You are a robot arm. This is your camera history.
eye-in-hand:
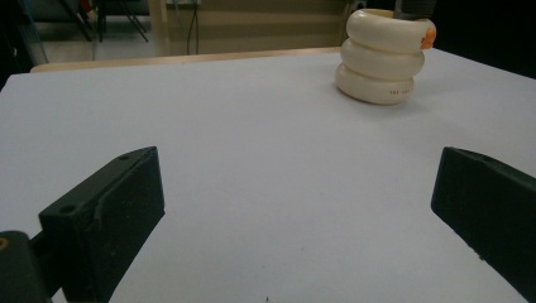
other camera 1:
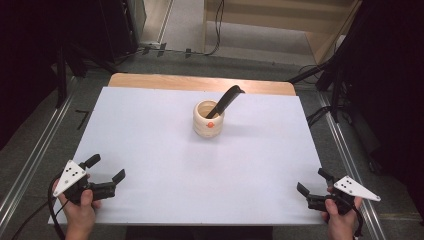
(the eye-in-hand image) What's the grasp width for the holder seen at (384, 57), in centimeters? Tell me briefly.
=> Probably around 9.7 centimetres.
